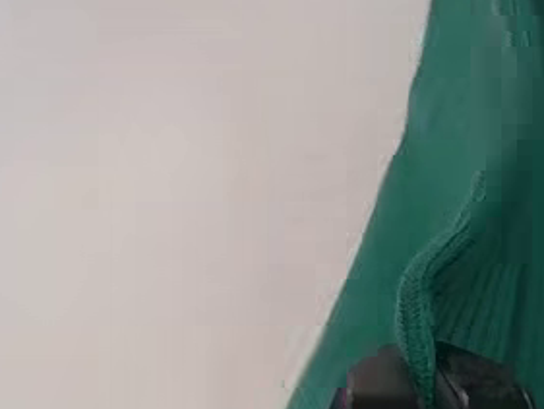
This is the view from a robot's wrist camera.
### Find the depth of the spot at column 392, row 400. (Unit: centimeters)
7.2

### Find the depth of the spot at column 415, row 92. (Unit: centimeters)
20.4

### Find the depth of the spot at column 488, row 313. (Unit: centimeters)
12.0

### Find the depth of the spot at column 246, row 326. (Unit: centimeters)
19.0

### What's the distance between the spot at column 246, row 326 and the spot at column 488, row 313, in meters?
0.082

